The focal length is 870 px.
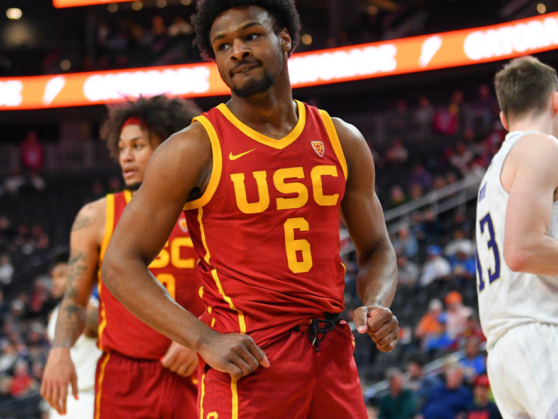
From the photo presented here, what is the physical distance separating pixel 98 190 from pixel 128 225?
879 inches

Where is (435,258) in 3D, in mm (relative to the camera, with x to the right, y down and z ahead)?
(2550, 792, 14050)

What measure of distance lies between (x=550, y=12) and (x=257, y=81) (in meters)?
19.3

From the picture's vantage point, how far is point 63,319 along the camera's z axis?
172 inches

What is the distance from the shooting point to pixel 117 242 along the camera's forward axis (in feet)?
9.30

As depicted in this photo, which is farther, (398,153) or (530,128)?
(398,153)

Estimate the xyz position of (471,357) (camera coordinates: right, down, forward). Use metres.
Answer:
(2.26, 1.73, 10.11)

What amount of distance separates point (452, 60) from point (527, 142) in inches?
770

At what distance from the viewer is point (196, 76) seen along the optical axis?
2572 centimetres

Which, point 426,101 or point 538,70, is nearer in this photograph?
point 538,70

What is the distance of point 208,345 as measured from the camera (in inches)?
105

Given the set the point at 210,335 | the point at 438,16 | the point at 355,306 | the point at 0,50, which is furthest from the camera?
the point at 0,50

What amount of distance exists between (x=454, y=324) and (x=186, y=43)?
18.6 metres

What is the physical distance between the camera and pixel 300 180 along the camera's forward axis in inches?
112

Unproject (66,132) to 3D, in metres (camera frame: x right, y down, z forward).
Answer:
(-7.51, -2.72, 31.21)

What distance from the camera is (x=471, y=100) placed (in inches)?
964

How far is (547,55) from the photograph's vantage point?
21.5m

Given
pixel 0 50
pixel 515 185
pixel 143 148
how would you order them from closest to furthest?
pixel 515 185, pixel 143 148, pixel 0 50

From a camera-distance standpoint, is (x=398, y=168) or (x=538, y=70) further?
(x=398, y=168)

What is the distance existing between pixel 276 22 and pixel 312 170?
544mm

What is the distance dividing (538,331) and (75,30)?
30008mm

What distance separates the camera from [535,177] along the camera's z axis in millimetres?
3336

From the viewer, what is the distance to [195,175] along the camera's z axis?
281 centimetres
